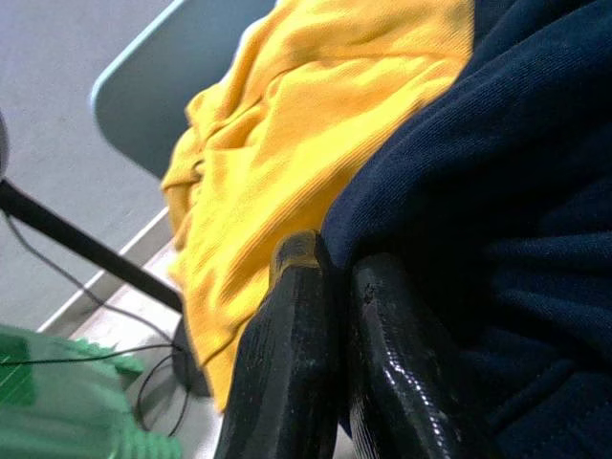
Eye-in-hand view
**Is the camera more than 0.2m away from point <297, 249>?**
no

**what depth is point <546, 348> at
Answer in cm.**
9.6cm

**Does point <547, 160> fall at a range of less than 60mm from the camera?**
no

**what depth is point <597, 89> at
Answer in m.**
0.077m

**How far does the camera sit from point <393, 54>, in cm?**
15.5cm

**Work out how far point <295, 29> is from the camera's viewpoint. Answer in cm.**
18.2cm

